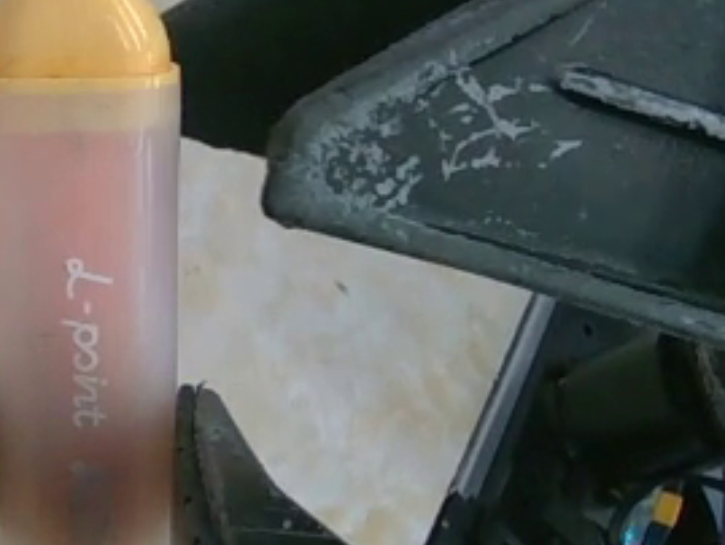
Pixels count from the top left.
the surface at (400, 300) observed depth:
0.522m
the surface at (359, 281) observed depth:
0.508m
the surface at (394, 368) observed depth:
0.503m
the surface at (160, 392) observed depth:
0.137m
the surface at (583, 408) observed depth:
0.531m
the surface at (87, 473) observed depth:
0.132m
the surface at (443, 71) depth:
0.129m
